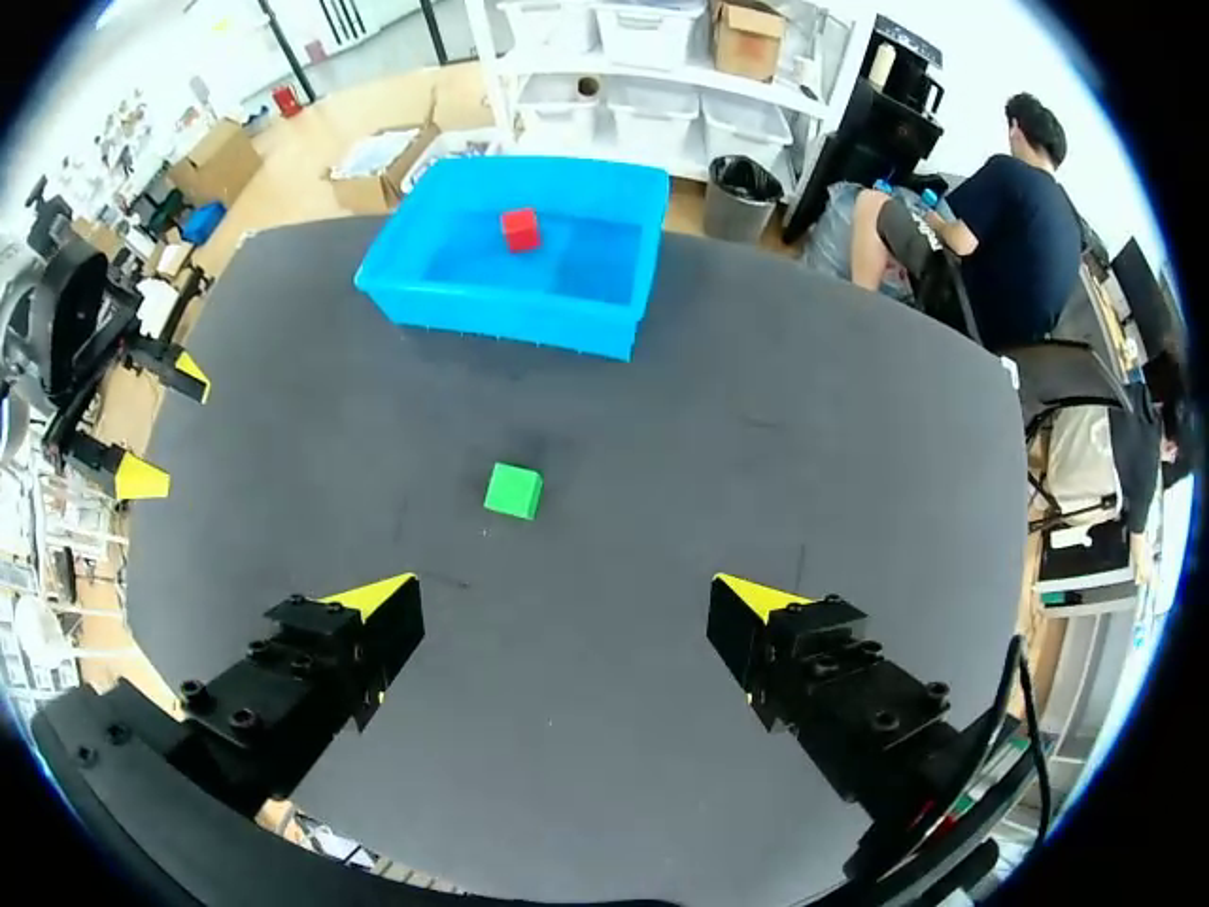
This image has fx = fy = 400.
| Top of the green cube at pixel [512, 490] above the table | 3 cm |
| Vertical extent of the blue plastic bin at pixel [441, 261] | 7 cm |
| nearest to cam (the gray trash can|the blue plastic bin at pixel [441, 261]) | the blue plastic bin |
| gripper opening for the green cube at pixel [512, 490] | 3 cm |
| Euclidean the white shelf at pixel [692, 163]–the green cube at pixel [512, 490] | 139 cm |
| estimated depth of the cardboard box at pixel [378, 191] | 112 cm |
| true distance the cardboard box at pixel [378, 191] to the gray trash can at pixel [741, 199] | 125 cm |
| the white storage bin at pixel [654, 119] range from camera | 98 cm |
